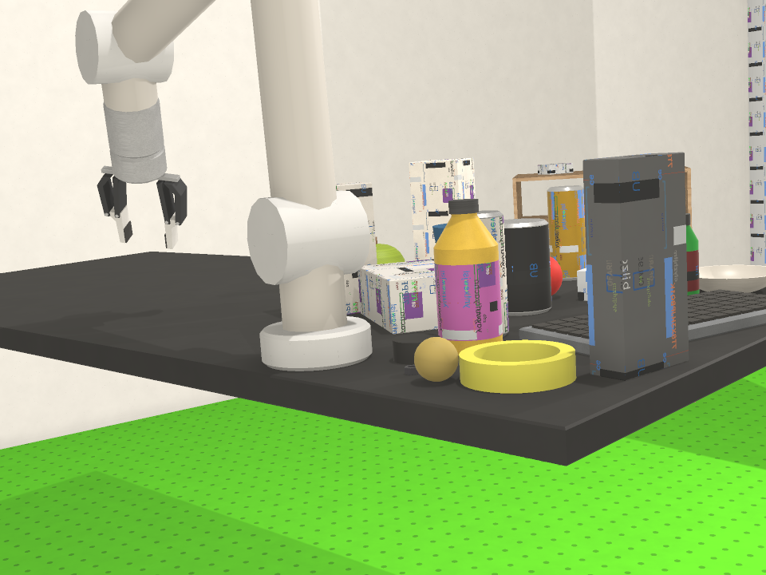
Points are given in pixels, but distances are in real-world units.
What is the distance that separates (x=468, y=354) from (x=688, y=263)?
421 mm

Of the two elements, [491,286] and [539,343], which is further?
[491,286]

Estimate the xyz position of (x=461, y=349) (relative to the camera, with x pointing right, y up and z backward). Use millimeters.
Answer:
(78, -61, -979)

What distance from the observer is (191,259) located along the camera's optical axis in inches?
80.74

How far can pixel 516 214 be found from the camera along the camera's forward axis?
3.155 m

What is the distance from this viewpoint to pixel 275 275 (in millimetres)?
961

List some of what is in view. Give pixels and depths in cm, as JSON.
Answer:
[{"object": "can", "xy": [567, 228], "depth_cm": 140.9}, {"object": "bottle", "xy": [467, 279], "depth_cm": 96.7}]

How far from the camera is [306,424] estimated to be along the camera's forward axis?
10.457ft

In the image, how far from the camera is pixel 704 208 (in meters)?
4.978

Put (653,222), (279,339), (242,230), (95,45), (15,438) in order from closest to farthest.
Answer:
(653,222), (279,339), (95,45), (15,438), (242,230)

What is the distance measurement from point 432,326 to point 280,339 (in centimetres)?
22.5

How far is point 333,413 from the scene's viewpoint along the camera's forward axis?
895 mm

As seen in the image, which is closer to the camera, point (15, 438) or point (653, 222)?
point (653, 222)

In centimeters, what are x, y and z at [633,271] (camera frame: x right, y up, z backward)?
(21.3, 1.4, -83.7)

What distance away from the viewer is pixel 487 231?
0.982 m

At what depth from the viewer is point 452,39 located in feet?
13.139

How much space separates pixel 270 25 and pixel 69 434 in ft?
8.533

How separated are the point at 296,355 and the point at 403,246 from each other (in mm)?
3011
